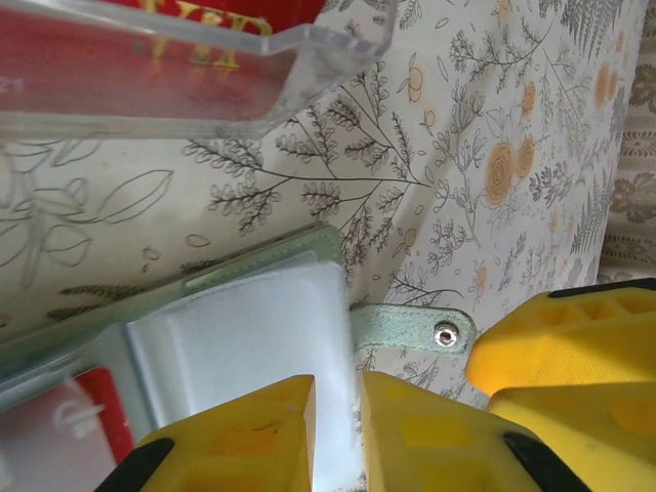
Question: Please determine whether the table at (432, 154) is closer to the camera than the surface at (535, 314).
Answer: nope

Question: From where this photo was taken, how far away is the surface at (598, 398) (centimetres)?
Answer: 9

Question: Camera distance of the surface at (388, 30) (centimetres)?
Answer: 8

Question: Need depth of the surface at (591, 27) from the camera. Report lengths in centimetres.
Answer: 32

Question: I'm wondering how far the surface at (598, 398) is from the table at (432, 154). Report lengths in centimetres.
Answer: 13

Question: Tell me the distance from the viewpoint to the surface at (332, 442). Report lengths in centimetres.
Answer: 17

Question: does the camera sit more than 8 centimeters from the surface at (342, 426)
Answer: yep

Question: How far does the surface at (342, 426) sit from the surface at (388, 30) (centimetres)?
Answer: 15

